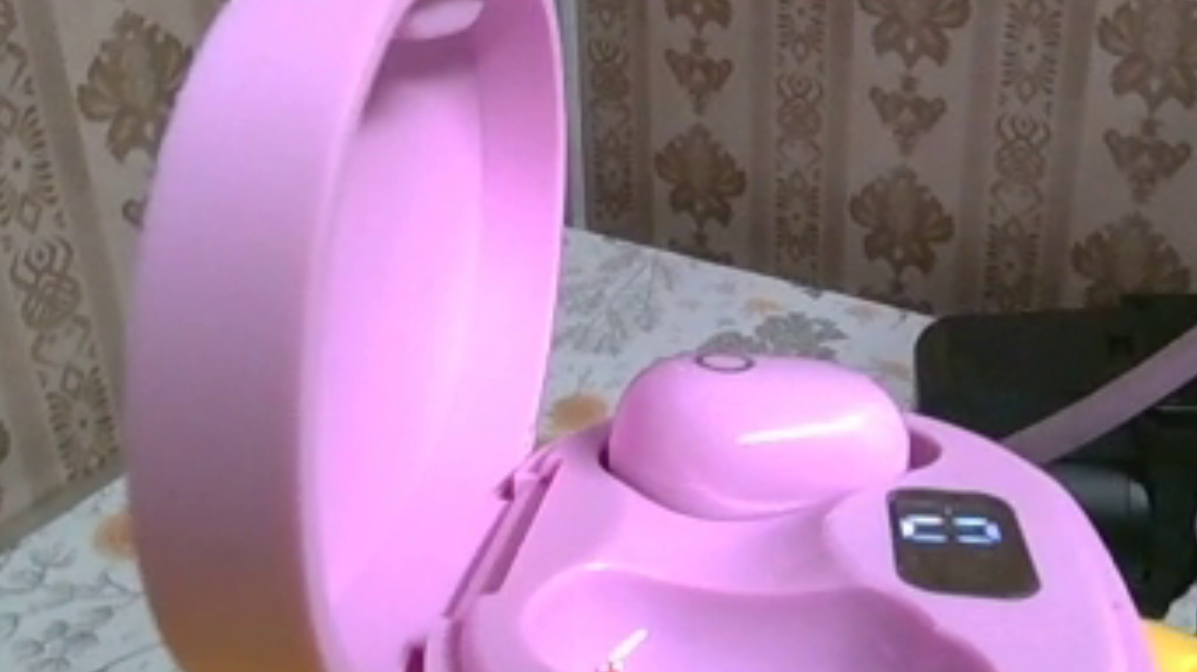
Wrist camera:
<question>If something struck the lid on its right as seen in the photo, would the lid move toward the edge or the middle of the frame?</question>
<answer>The edge</answer>
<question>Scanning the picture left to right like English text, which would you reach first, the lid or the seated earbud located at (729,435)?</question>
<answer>The lid</answer>
